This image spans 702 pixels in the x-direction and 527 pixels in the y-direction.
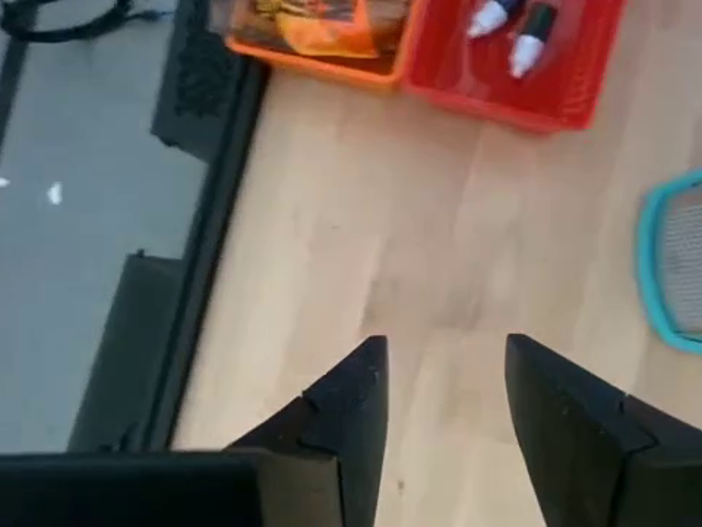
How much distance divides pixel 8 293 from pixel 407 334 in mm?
1424

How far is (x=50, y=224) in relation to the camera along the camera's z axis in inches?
53.43

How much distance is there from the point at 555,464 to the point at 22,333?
62.18 inches

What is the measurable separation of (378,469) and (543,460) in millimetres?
30

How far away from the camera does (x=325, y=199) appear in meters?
0.34

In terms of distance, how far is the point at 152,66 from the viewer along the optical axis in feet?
4.32

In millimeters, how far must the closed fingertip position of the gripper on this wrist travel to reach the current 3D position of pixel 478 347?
220

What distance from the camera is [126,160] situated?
1.32 meters

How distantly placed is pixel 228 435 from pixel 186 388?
46mm

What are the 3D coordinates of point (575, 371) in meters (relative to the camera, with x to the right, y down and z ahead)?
(0.040, 0.019, 0.080)

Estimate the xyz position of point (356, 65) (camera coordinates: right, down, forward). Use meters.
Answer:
(0.004, -0.132, 0.317)

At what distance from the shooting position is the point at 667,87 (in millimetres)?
297

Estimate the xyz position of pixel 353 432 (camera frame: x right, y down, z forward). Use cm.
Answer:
(0.0, 2.4, 6.7)

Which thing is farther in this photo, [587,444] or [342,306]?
[342,306]

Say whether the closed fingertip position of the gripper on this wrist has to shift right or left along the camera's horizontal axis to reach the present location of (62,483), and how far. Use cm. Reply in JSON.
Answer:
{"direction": "left", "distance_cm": 4.4}

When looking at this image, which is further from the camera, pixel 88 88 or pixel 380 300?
pixel 88 88

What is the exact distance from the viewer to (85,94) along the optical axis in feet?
4.44

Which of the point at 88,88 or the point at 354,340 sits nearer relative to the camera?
the point at 354,340

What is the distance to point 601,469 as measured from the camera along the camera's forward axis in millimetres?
61

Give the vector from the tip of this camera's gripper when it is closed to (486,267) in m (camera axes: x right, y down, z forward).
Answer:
(0.071, -0.018, 0.208)

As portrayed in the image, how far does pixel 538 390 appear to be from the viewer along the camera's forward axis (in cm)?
8.2

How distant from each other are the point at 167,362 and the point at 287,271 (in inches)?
4.06

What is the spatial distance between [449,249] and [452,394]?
0.325 ft

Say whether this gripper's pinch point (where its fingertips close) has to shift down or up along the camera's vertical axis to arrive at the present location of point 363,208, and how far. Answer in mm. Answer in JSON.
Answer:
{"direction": "up", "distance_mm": 59}

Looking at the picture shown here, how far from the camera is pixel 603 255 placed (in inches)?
11.84

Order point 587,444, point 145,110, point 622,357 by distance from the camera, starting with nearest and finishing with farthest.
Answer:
point 587,444, point 622,357, point 145,110

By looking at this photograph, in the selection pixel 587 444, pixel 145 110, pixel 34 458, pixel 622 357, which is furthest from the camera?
pixel 145 110
